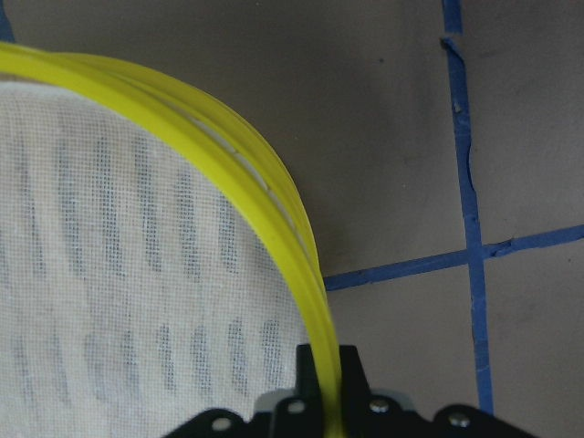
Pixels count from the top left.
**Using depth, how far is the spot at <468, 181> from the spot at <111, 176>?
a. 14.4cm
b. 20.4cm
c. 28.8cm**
b. 20.4cm

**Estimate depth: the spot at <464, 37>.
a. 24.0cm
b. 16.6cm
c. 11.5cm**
a. 24.0cm

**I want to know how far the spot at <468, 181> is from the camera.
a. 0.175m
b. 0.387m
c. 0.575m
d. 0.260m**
d. 0.260m

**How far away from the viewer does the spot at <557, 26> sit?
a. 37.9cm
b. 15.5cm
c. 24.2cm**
c. 24.2cm

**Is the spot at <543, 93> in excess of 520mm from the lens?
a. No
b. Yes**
a. No

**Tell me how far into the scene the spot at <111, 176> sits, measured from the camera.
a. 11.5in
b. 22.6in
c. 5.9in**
c. 5.9in

